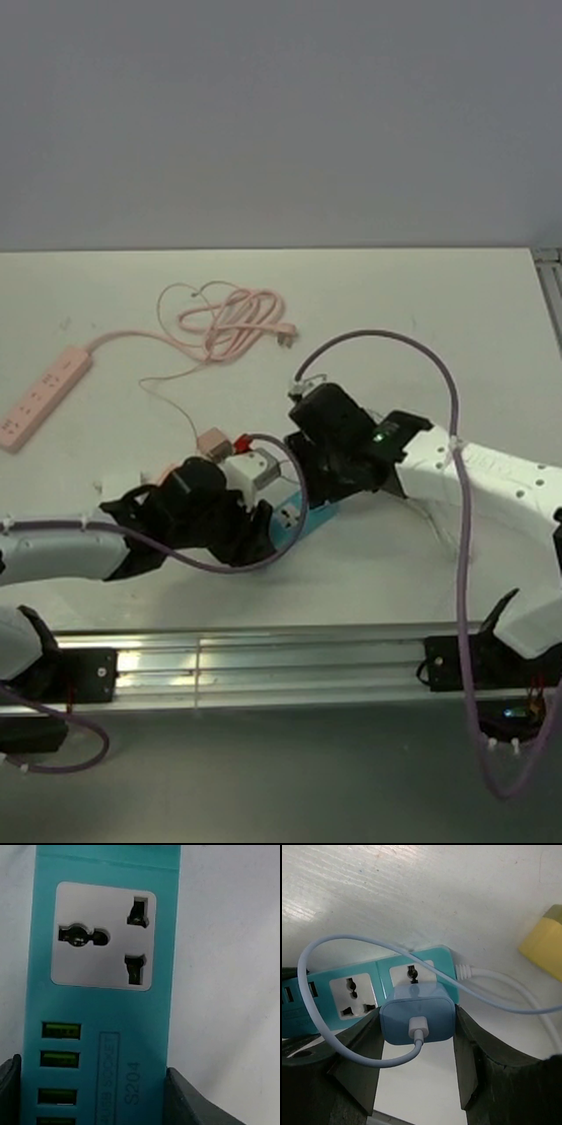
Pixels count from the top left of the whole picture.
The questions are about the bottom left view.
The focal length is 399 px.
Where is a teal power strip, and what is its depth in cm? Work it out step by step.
Position in the image: (98, 1034)
Edge pixels: (28, 970), (172, 980)
Size in pixels = sqrt((172 - 28)^2 + (980 - 970)^2) = 144 px
True size: about 4.8 cm
Depth = focal length * true size / size in pixels = 399 * 4.8 / 144 = 13.3 cm
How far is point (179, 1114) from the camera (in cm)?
11.0
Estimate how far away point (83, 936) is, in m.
0.130
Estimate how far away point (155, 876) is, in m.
0.132
